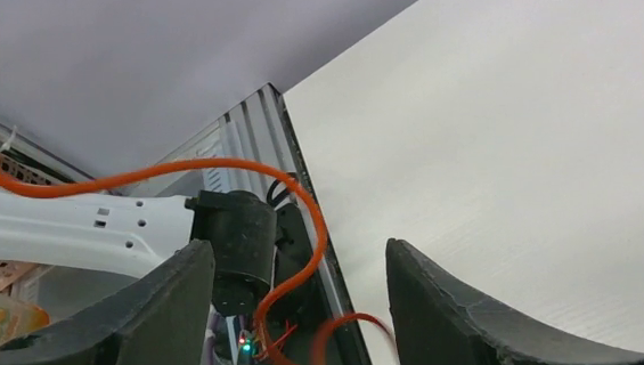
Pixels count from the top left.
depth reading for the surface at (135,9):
0.563 metres
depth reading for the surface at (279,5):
0.609 metres
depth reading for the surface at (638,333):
0.328 metres
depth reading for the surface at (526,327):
0.081 metres
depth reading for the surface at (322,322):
0.447 metres
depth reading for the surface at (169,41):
0.602 metres
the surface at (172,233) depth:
0.364 metres
